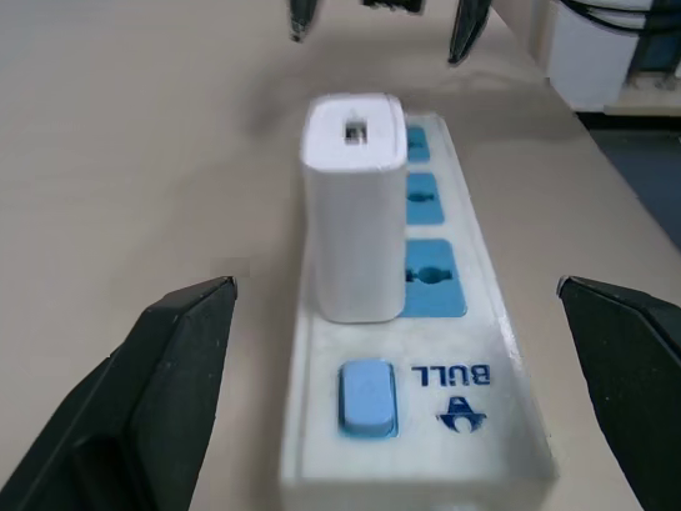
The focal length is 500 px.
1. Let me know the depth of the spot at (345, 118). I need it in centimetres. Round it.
12
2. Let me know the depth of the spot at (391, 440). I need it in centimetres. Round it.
10
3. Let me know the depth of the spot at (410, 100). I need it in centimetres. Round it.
31
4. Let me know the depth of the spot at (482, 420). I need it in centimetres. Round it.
11
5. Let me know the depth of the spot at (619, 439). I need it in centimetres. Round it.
8
